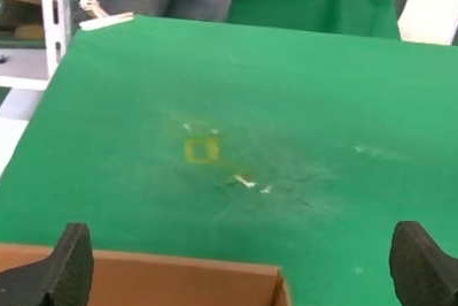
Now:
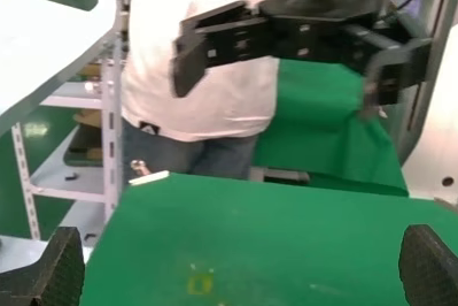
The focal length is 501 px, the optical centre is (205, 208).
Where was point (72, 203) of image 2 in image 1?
[7, 91]
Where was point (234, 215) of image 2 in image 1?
[233, 64]
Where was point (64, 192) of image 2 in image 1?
out of view
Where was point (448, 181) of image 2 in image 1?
hidden
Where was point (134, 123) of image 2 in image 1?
out of view
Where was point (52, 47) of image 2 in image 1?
out of view
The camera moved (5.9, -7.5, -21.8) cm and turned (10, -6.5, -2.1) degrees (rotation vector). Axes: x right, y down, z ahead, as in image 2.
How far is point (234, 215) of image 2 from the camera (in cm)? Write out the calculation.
Same point in image 1: (233, 64)
Lens distortion: small
Corrected for the turn = (233, 64) rotated by (-10, 6.5, 2.1) degrees = (292, 156)
Disparity in y = 156 − 215 = -59 px
Pixels from centre = 156 − 208 = -52 px
Depth = (focal length × move down − pixels from centre × move ahead) ÷ disparity = (501 × (-7.5) − (-52) × (-21.8)) ÷ (-59) = (-3757.5 − 1133.6) ÷ (-59) = -4891.1 ÷ (-59) = 82.9 cm
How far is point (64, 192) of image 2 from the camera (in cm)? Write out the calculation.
Same point in image 1: out of view, so can't triangulate
Estimated depth ≈ 167.7 cm
